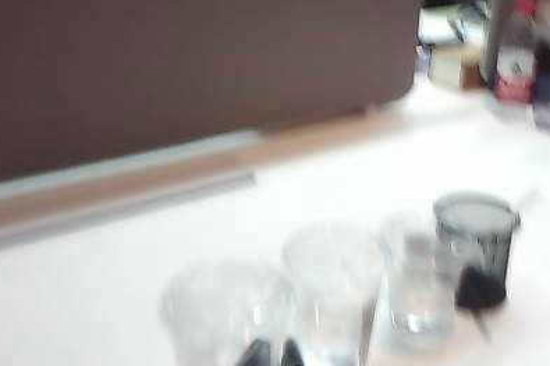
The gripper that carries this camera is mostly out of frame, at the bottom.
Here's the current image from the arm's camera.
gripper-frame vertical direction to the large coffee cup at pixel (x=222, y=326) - Down.
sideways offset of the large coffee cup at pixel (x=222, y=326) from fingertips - 6.8 cm to the left.
